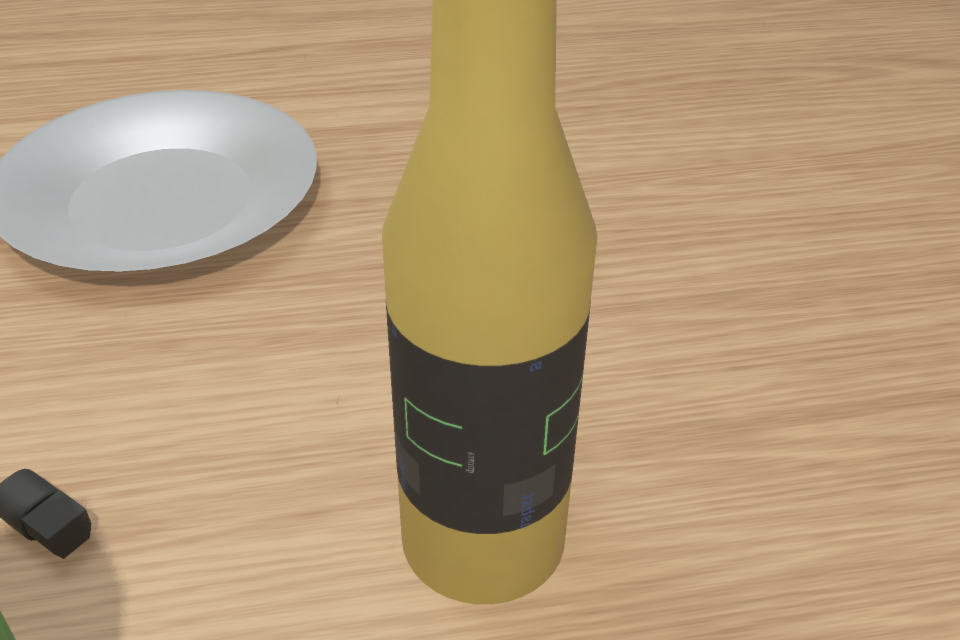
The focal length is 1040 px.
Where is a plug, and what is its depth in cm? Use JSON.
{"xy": [43, 513], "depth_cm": 36.6}
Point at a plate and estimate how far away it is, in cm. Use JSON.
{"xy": [153, 180], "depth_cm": 54.3}
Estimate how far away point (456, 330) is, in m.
0.276
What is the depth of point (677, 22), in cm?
69.6
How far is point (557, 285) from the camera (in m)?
0.271
